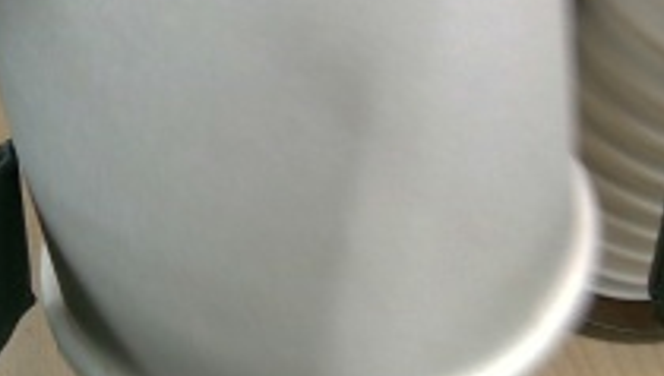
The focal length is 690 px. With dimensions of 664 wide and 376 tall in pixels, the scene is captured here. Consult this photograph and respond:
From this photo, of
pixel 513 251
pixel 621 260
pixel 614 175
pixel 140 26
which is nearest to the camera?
pixel 140 26

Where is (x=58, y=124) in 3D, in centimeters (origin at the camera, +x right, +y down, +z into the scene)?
(-2.9, -0.7, 7.0)

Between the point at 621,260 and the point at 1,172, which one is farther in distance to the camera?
the point at 621,260

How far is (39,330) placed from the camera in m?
0.21

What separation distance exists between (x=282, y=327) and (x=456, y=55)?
35mm

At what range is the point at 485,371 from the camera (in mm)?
87

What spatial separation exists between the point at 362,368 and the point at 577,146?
0.11m

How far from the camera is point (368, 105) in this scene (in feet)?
0.21

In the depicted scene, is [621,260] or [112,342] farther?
[621,260]

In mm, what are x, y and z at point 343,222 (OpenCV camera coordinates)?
(1, 3, 70)

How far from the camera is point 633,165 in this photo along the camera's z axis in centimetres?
16.0

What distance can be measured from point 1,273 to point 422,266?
0.05 metres

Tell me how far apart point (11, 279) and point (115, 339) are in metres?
0.01

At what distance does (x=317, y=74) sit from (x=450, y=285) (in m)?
0.03

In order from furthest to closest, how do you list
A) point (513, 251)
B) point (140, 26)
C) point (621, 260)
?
point (621, 260) → point (513, 251) → point (140, 26)

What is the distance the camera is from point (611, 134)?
159 millimetres

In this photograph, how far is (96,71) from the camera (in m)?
0.07

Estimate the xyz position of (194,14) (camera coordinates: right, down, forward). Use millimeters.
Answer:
(-13, -16, 61)

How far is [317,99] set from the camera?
63mm

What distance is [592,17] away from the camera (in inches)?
5.68

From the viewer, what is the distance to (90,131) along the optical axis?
0.227 feet

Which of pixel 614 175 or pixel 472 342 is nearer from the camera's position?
pixel 472 342
